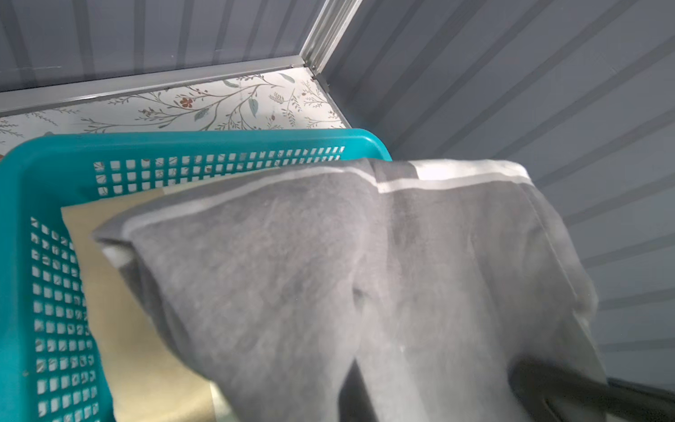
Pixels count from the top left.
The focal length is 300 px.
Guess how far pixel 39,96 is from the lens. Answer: approximately 29.7 cm
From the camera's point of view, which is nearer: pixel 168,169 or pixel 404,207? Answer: pixel 404,207
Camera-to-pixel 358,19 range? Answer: approximately 49.2 cm
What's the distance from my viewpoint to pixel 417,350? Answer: approximately 15.0 cm
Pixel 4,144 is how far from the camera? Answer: approximately 26.0 cm
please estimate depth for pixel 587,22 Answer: approximately 33.1 cm
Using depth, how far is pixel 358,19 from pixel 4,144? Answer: approximately 48.5 cm
